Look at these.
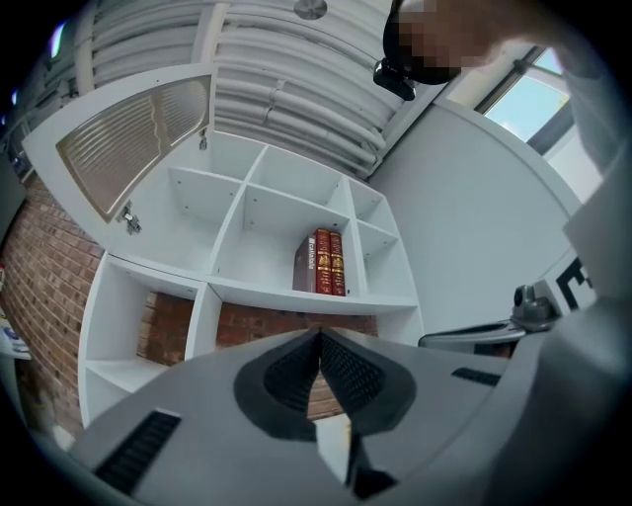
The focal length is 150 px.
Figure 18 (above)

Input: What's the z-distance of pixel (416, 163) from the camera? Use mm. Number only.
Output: 971
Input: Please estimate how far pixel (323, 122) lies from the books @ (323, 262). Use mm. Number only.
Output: 1171
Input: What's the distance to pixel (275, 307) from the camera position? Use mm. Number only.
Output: 472
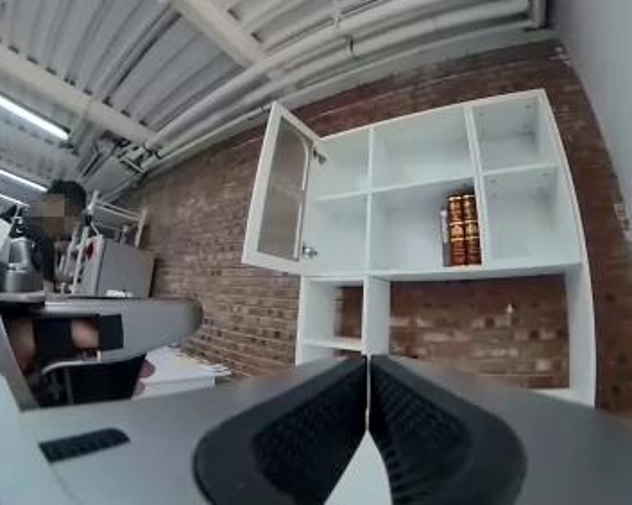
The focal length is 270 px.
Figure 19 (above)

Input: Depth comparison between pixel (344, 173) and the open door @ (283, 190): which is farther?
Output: pixel (344, 173)
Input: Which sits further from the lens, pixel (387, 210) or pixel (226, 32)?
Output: pixel (226, 32)
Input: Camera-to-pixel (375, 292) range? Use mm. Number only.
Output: 982
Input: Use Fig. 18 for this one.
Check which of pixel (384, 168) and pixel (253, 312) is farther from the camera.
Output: pixel (384, 168)
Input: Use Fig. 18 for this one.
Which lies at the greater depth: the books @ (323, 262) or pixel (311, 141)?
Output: pixel (311, 141)
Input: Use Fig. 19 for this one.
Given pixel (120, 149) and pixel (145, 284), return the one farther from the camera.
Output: pixel (120, 149)
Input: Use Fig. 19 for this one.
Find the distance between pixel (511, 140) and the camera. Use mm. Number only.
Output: 904
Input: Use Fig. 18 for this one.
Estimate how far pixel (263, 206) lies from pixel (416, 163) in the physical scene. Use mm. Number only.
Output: 1241
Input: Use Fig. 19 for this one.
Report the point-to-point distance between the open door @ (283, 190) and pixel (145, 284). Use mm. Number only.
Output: 2175
